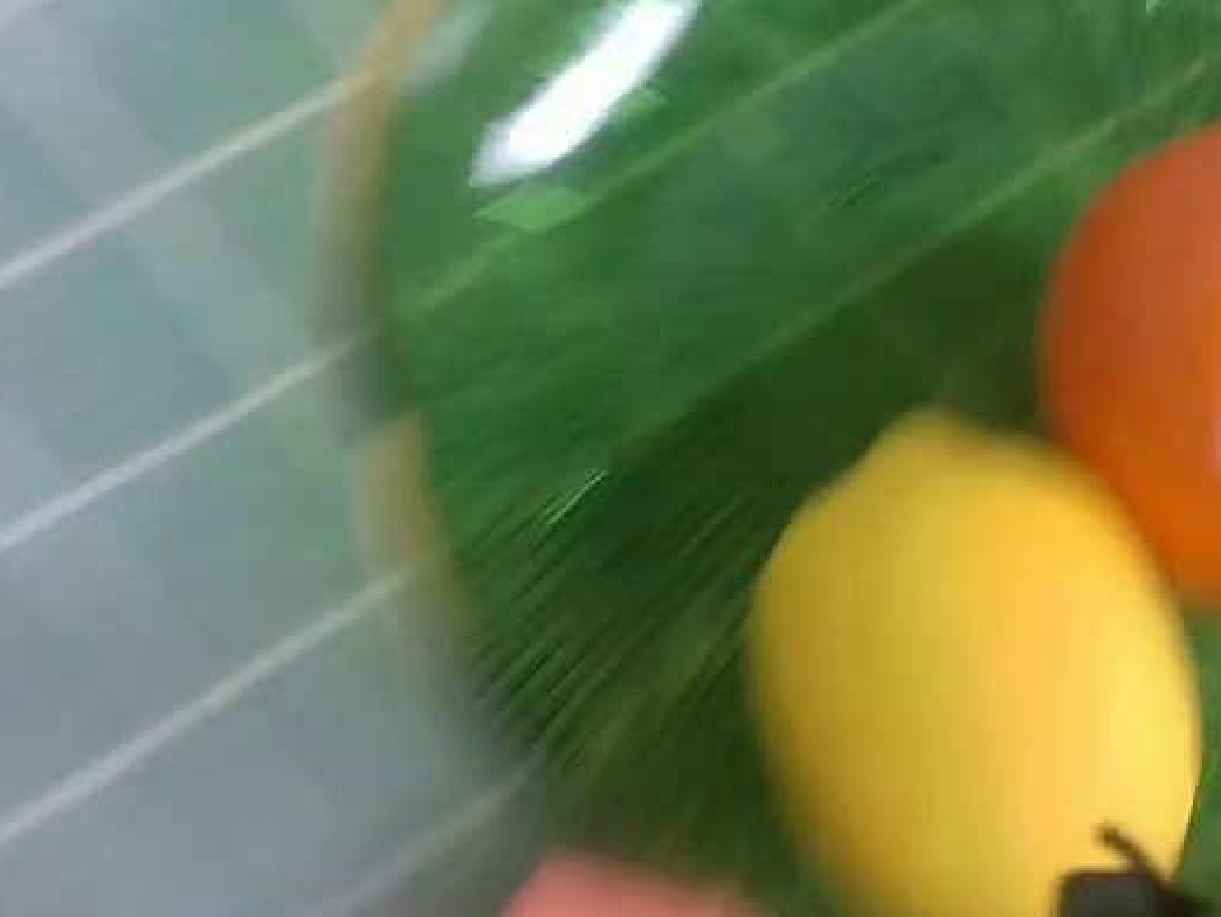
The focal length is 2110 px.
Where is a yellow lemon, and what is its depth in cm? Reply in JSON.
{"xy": [974, 681], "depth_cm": 30.0}
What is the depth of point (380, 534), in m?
0.339
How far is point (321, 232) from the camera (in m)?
0.344
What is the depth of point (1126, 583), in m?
0.314
